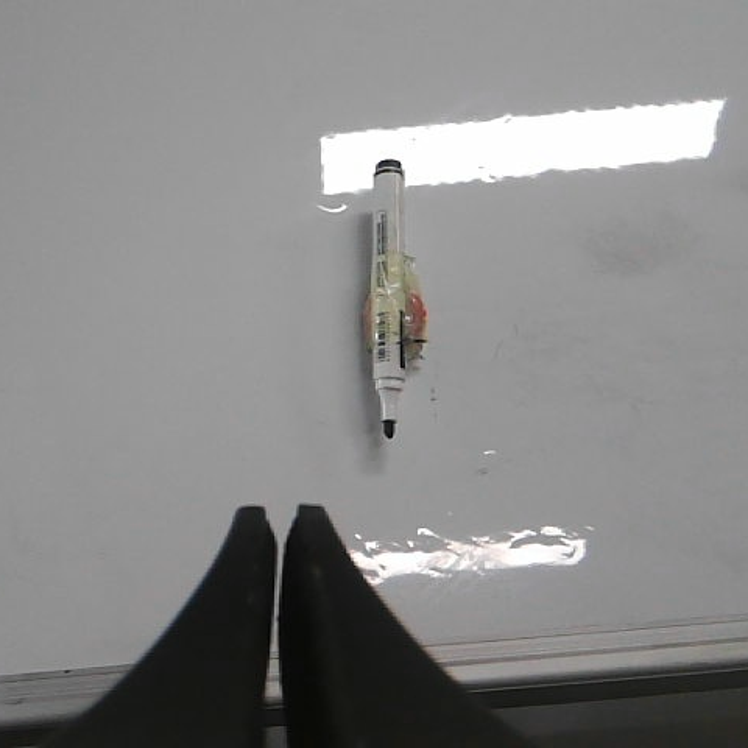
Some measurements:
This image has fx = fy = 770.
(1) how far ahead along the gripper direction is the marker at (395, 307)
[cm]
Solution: Estimated 23.7 cm.
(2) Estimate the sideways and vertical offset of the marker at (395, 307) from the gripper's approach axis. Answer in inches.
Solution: It's 2.2 in to the right and 1.4 in down in the gripper's frame.
